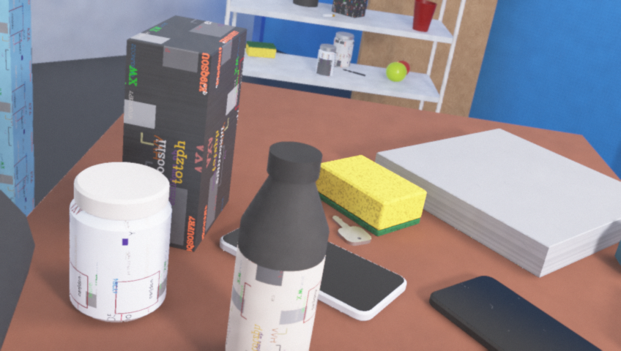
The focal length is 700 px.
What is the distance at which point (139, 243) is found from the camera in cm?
44.7

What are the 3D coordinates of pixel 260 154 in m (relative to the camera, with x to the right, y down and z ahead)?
(-0.055, -0.023, 0.771)

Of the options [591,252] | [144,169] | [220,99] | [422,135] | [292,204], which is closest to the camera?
[292,204]

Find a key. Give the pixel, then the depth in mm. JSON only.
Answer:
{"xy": [351, 233], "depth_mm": 628}

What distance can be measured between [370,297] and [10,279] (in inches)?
11.92

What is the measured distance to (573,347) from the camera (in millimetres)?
509

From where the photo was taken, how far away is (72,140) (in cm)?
268.6

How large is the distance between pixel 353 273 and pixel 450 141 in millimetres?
303

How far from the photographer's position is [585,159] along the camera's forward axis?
2.999 ft

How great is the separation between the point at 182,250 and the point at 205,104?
128mm

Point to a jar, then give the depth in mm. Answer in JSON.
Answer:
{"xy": [119, 240], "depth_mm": 440}

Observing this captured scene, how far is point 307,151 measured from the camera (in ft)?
1.285

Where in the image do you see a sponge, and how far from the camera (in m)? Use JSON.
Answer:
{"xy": [370, 194], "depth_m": 0.635}

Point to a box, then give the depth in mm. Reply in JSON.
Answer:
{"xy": [185, 115], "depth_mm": 522}

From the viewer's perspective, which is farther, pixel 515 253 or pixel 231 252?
pixel 515 253

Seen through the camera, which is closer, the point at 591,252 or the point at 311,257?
the point at 311,257

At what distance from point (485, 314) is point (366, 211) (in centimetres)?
15.4

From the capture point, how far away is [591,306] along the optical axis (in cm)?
58.0

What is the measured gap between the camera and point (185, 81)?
511 mm

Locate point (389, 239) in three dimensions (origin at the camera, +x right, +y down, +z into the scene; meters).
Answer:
(0.072, 0.058, 0.636)

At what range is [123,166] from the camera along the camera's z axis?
47.7 cm
